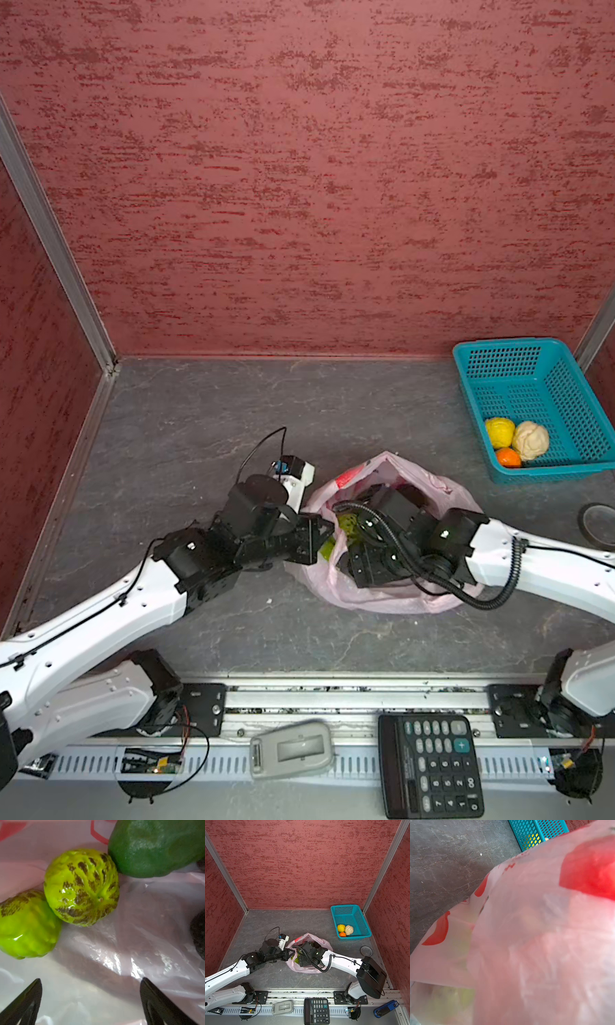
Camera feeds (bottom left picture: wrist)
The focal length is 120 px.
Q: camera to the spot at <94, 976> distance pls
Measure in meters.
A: 0.167 meters
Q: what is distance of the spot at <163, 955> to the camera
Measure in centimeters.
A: 15.1 centimeters
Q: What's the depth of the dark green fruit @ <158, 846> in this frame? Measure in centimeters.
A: 9.3 centimeters
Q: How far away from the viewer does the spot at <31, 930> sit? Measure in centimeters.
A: 10.2 centimeters
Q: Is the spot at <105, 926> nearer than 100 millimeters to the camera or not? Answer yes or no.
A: no
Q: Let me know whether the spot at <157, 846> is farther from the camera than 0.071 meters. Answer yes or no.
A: yes
